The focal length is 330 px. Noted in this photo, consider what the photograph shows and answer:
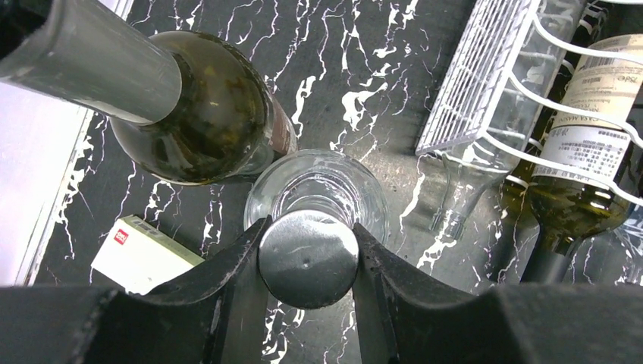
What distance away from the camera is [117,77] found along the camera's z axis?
0.09m

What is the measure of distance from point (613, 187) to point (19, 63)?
0.33 m

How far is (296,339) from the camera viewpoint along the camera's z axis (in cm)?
34.0

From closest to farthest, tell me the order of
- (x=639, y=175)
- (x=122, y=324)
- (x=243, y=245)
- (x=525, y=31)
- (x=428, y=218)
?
(x=122, y=324) < (x=243, y=245) < (x=525, y=31) < (x=639, y=175) < (x=428, y=218)

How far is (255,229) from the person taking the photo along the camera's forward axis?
0.405 feet

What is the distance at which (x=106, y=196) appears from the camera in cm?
34.6

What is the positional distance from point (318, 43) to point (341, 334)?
300mm

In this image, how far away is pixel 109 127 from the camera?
345mm

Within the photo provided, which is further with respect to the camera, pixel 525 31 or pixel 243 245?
pixel 525 31

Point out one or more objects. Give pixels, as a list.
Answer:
- clear glass wine bottle [318, 189]
- white wire-grid wine rack [470, 83]

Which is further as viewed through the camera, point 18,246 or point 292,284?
point 18,246

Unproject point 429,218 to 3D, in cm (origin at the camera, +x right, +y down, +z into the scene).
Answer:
(11.6, 3.3, 33.2)

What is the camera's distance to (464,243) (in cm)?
33.1

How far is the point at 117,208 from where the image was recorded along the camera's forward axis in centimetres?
34.6

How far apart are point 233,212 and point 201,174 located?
0.628ft

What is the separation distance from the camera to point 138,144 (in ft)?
0.45

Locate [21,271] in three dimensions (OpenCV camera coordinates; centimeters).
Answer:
(-31.9, 9.3, 35.2)

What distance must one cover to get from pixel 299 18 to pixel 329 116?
0.346 feet
